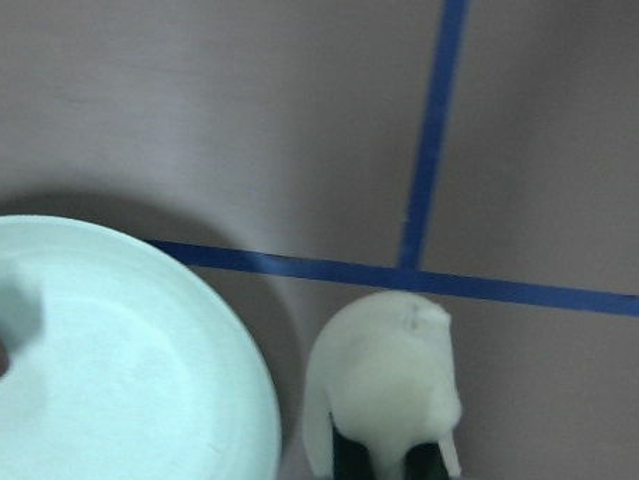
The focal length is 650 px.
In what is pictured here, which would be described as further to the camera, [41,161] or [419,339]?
[41,161]

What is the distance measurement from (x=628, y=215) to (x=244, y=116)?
168mm

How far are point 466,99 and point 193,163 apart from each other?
117 millimetres

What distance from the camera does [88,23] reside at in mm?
261

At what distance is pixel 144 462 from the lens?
324 millimetres

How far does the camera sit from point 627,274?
0.933ft

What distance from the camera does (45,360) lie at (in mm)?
308

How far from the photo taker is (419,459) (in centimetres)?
13.4

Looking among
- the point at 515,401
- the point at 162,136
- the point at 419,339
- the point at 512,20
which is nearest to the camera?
the point at 419,339

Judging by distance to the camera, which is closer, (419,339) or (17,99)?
(419,339)

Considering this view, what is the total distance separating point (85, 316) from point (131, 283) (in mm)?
29

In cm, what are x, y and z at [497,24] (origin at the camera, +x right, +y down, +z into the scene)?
(7.0, -8.5, 25.3)

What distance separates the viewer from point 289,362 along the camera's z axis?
30.4 cm

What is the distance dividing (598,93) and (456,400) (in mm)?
165

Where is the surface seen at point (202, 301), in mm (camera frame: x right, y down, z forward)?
(-50, 26, 282)

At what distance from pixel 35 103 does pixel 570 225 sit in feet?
0.761

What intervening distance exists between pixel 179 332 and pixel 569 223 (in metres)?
0.179

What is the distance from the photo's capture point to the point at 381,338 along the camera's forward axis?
6.29 inches

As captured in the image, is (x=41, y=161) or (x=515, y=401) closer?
(x=41, y=161)

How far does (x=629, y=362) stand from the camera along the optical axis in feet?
0.977

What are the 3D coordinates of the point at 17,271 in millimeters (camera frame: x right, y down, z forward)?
(-134, 14, 293)

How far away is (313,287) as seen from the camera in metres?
0.293

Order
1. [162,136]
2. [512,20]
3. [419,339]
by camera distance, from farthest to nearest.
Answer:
[162,136], [512,20], [419,339]
